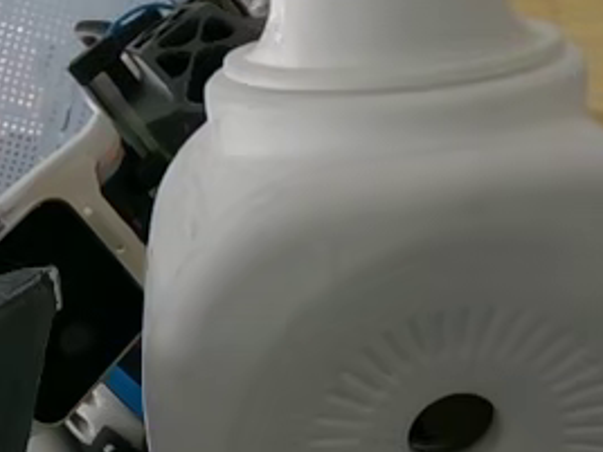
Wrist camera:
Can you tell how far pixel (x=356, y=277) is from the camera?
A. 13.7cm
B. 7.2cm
B
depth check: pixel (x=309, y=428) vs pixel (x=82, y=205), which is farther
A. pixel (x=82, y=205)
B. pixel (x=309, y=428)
A
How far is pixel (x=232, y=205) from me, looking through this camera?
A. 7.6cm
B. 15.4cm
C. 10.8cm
A
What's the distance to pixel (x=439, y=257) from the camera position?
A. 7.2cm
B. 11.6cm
A
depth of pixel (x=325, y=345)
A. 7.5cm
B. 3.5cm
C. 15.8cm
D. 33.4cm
A
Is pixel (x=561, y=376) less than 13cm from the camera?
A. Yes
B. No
A
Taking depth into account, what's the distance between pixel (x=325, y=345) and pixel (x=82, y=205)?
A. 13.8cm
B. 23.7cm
A
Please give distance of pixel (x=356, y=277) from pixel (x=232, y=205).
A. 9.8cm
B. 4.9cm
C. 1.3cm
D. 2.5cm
C
